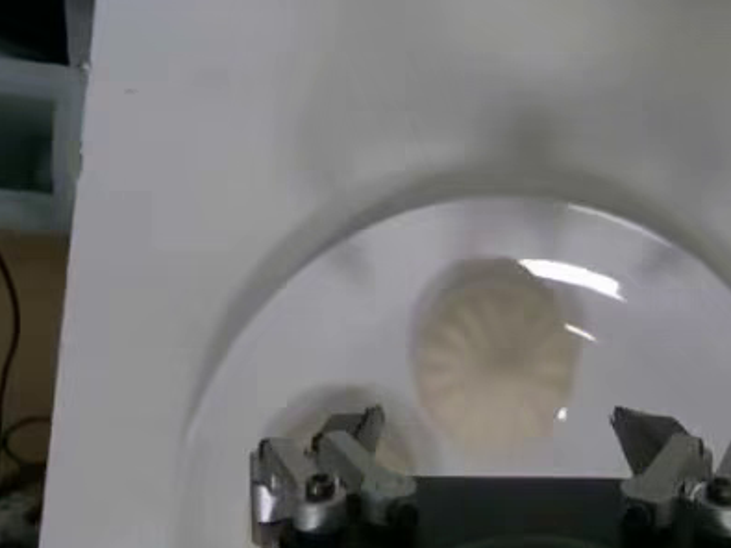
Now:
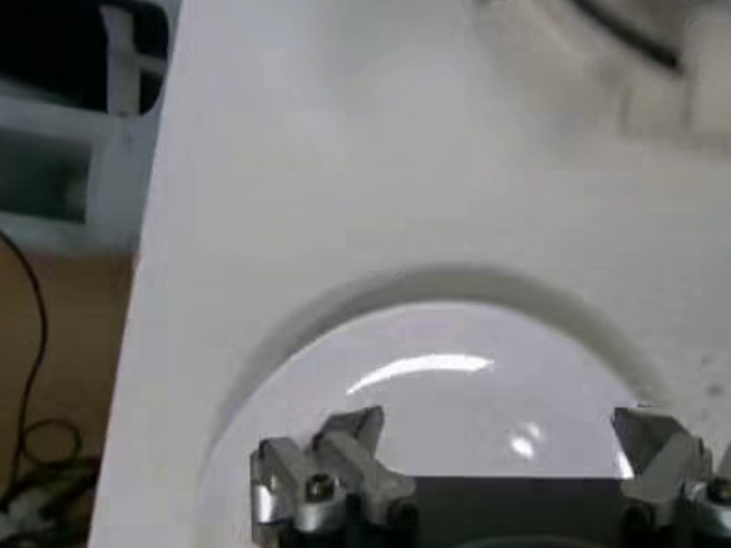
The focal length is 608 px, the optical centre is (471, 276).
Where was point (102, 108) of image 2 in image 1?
[63, 59]
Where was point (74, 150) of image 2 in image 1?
[39, 113]
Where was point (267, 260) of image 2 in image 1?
[248, 161]
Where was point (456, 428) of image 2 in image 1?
[510, 370]
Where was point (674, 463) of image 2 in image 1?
on the gripper
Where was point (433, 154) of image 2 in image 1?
[459, 12]
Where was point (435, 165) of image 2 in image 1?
[462, 27]
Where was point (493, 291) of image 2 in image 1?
[547, 188]
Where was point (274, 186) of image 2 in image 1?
[252, 63]
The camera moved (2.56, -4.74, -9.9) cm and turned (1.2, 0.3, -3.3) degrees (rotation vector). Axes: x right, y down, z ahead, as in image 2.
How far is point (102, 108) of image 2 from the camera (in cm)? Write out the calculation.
In image 1: (63, 59)
Lens distortion: small
Without the rotation = (63, 59) rotated by (-1.2, -0.3, 3.3) degrees = (74, 49)
Disparity in y = 49 - 108 = -59 px
Pixels from centre = 49 - 276 = -227 px
Depth = (focal length · move down - pixels from centre · move ahead) / disparity = (608 · (-4.74) - (-227) · (-9.9)) / (-59) = (-2881.92 - 2247.3) / (-59) = -5129.22 / (-59) = 86.9 cm
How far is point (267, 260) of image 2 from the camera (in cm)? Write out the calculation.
In image 1: (248, 161)
Lens distortion: small
Without the rotation = (248, 161) rotated by (-1.2, -0.3, 3.3) degrees = (252, 161)
Disparity in y = 161 - 260 = -99 px
Pixels from centre = 161 - 276 = -115 px
Depth = (focal length · move down - pixels from centre · move ahead) / disparity = (608 · (-4.74) - (-115) · (-9.9)) / (-99) = (-2881.92 - 1138.5) / (-99) = -4020.42 / (-99) = 40.6 cm
